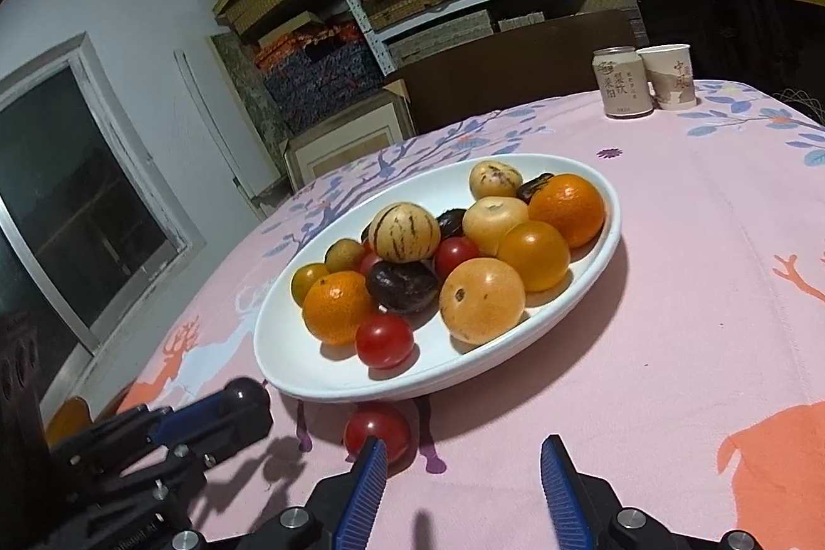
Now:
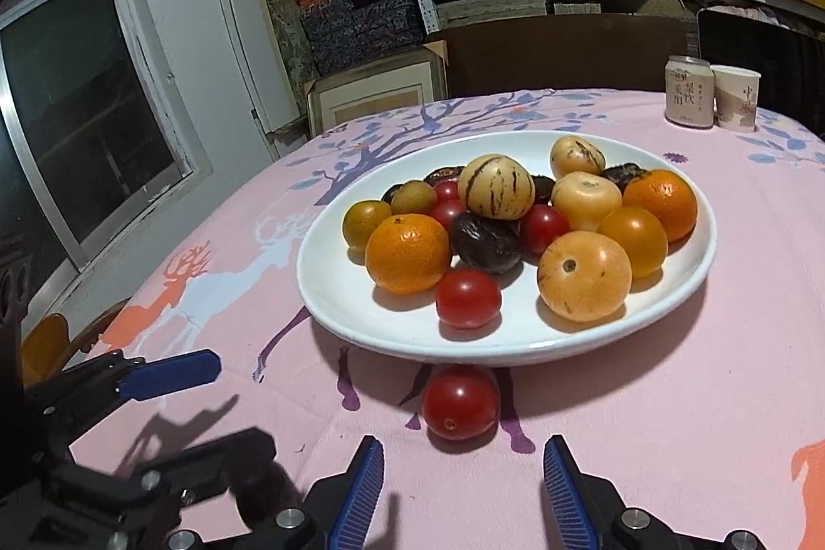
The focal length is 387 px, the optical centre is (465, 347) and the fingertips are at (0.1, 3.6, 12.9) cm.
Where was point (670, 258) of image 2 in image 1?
[581, 259]
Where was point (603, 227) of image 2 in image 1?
[500, 248]
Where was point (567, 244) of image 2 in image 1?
[458, 275]
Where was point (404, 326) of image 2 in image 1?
[341, 373]
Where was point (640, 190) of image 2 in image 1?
[539, 201]
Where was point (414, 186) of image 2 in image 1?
[342, 244]
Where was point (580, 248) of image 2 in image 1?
[467, 277]
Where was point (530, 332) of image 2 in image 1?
[435, 360]
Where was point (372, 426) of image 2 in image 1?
[321, 464]
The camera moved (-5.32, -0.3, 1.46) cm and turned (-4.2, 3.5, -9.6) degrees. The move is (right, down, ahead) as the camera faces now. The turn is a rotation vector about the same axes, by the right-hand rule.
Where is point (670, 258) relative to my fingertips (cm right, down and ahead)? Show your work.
Same point in image 1: (581, 259)
Lens distortion: too large to triangulate
Estimated depth ≈ 19.1 cm
Right of the camera ≈ 11.5 cm
Down from the camera ≈ -5.0 cm
From the fingertips = (right, down, depth) - fingertips = (11.5, -5.0, 19.1) - (0.1, 3.6, 12.9) = (11.4, -8.6, 6.2) cm
Would closing now pinch that exact spot? no
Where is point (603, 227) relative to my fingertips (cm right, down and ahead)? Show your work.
Same point in image 1: (500, 248)
Lens distortion: too large to triangulate
Estimated depth ≈ 17.8 cm
Right of the camera ≈ 6.9 cm
Down from the camera ≈ -6.0 cm
From the fingertips = (right, down, depth) - fingertips = (6.9, -6.0, 17.8) - (0.1, 3.6, 12.9) = (6.8, -9.6, 4.9) cm
Would closing now pinch that exact spot? no
